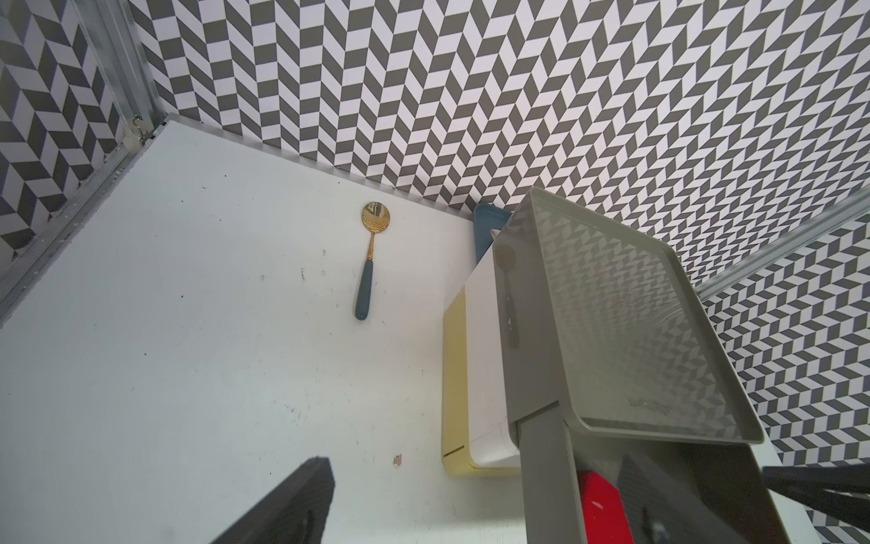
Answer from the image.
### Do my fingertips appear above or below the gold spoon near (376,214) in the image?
below

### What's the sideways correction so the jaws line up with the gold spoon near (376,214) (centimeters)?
13 cm left

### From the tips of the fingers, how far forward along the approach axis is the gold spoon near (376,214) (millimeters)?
395 mm

